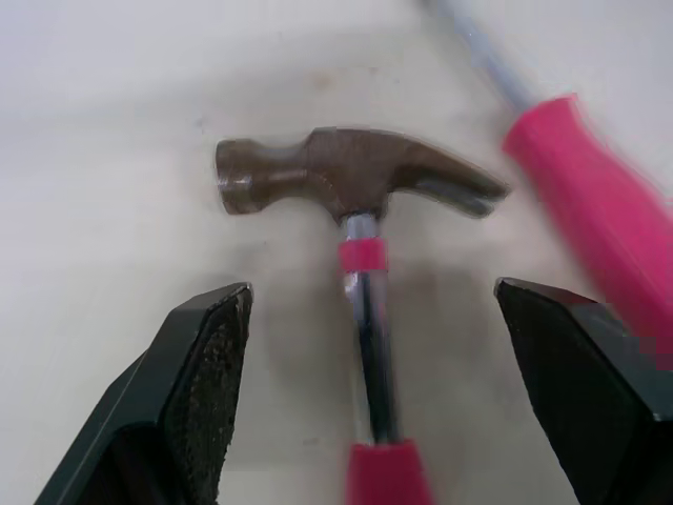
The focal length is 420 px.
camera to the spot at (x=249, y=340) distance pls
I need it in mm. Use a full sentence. The z-distance from the camera to the spot at (x=249, y=340) is 107 mm.
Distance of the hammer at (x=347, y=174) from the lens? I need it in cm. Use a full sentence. The estimated depth of the hammer at (x=347, y=174) from the camera is 10.4 cm.
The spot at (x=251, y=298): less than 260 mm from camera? Yep.
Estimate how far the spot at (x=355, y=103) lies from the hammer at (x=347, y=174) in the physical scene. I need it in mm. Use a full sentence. The 3D distance between the hammer at (x=347, y=174) and the spot at (x=355, y=103) comes to 38 mm.
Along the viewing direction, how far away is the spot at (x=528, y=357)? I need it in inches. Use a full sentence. Seen from the camera, the spot at (x=528, y=357) lies at a depth of 3.4 in.
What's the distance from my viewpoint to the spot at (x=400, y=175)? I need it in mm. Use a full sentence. In camera coordinates, the spot at (x=400, y=175) has a depth of 105 mm.
